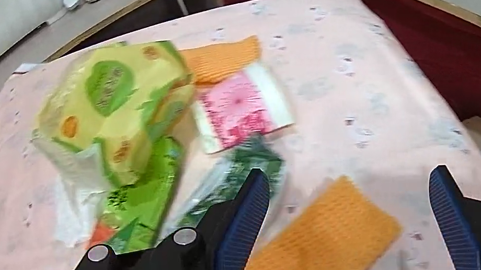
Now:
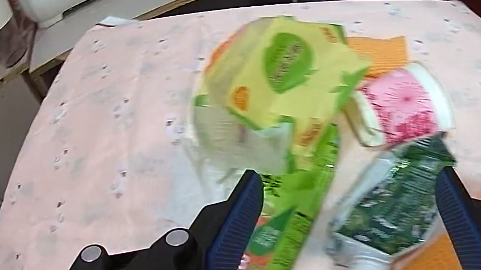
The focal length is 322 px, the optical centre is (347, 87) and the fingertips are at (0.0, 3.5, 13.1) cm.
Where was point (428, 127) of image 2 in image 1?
[262, 126]
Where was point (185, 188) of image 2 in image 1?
[62, 210]
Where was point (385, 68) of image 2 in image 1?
[230, 72]
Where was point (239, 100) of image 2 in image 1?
[69, 128]
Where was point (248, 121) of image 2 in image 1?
[72, 147]
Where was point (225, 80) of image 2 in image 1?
[56, 114]
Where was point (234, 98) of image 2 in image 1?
[64, 128]
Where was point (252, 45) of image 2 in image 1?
[76, 78]
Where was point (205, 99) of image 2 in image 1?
[38, 132]
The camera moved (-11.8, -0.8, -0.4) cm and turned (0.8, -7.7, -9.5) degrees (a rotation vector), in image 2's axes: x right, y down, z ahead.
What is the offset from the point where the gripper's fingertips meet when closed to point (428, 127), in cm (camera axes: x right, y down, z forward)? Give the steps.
In image 1: (262, 126)
Lens distortion: small
With the camera's turn undone = (262, 126) rotated by (-0.8, 7.7, 9.5) degrees = (301, 119)
Disparity in x = 301 − 428 = -127 px
Pixels from centre = 301 − 347 = -46 px
Depth = (focal length × move right − pixels from centre × move ahead) ÷ disparity = (322 × (-11.8) − (-46) × (-0.4)) ÷ (-127) = (-3799.6 − 18.4) ÷ (-127) = -3818 ÷ (-127) = 30.1 cm
Right of the camera ≈ 7.8 cm
Down from the camera ≈ 3.9 cm
Offset = (right, down, depth) − fingertips = (7.8, 3.9, 30.1) − (0.0, 3.5, 13.1) = (7.8, 0.4, 17.0) cm
Between the fingers? no
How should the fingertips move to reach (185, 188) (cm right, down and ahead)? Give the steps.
In image 1: (62, 210)
Lens distortion: too large to triangulate
Depth ≈ 25.0 cm
Right of the camera ≈ -14.3 cm
Down from the camera ≈ 9.0 cm
Offset = (right, down, depth) − fingertips = (-14.3, 9.0, 25.0) − (0.0, 3.5, 13.1) = (-14.3, 5.5, 11.9) cm
Between the fingers? no
